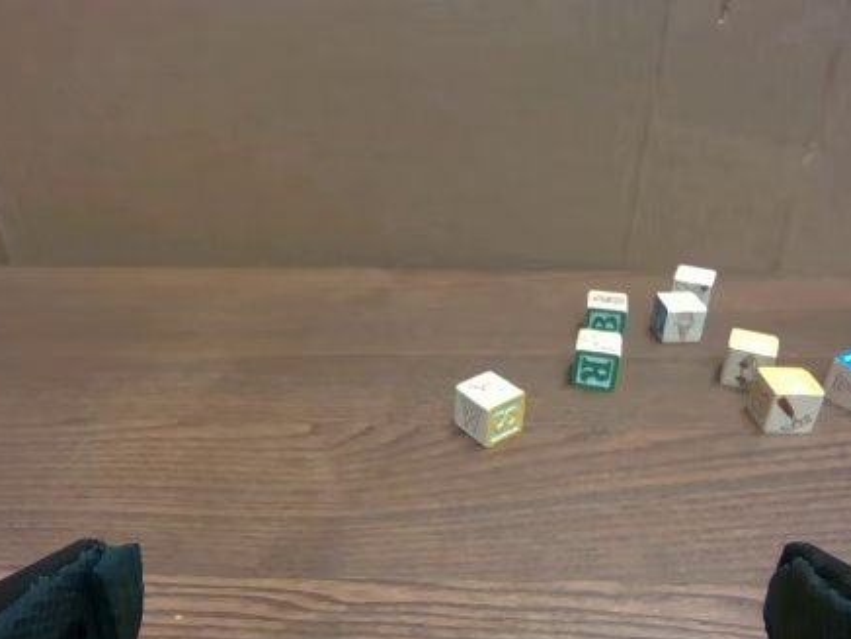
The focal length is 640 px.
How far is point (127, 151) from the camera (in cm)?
60.1
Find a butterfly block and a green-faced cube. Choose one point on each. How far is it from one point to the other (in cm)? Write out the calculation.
Butterfly block: pixel (785, 389), depth ≈ 38.0 cm
Green-faced cube: pixel (598, 344), depth ≈ 42.7 cm
Difference across the image ≈ 10.5 cm
Depth difference = 42.7 − 38.0 = 4.7 cm
Distance = √(difference across the image² + depth difference²) = √(10.5² + 4.7²) = 11.5 cm
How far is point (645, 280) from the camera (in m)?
0.598
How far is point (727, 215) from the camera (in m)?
0.584
